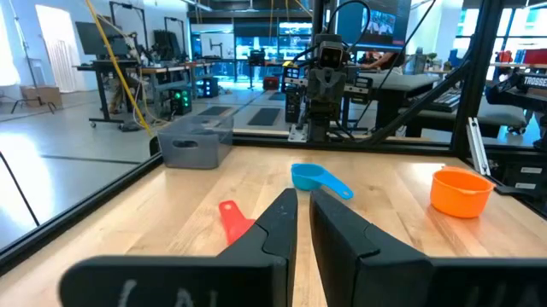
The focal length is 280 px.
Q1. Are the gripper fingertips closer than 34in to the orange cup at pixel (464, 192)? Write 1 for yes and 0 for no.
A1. 1

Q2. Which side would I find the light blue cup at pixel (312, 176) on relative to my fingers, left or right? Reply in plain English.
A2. With the gripper as reference, the light blue cup at pixel (312, 176) sits to the right.

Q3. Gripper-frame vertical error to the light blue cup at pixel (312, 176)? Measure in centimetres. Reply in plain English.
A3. The gripper's vertical error to the light blue cup at pixel (312, 176), expressed in its own frame, is 15.1cm down.

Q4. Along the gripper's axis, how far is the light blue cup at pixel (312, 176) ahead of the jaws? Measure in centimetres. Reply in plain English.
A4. Ignoring sideways offset, the light blue cup at pixel (312, 176) is ahead of the fingertips along the gripper's axis by 36.6cm.

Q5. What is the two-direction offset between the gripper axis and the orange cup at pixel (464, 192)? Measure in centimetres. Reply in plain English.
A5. To center the orange cup at pixel (464, 192) on the tool axis, the gripper moves 27.7cm right and 13.9cm down.

